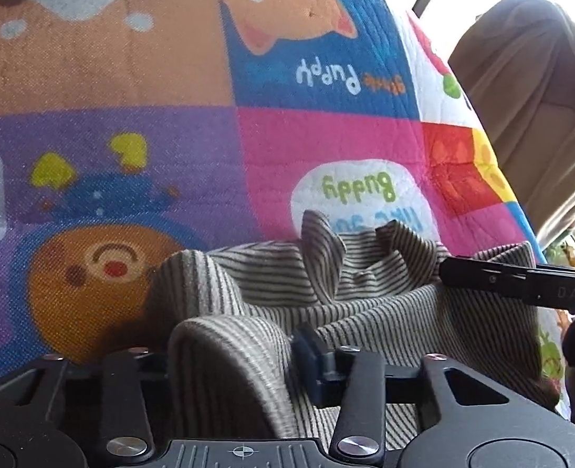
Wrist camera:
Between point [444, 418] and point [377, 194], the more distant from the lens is point [377, 194].
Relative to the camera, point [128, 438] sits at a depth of 6.0 cm.
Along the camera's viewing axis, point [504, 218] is 36.2 cm out.
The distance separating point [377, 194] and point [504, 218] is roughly 16.6 cm.
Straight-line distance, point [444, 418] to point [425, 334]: 12.6 cm.
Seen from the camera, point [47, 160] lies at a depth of 17.2 cm.
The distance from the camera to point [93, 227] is 18.1 cm.
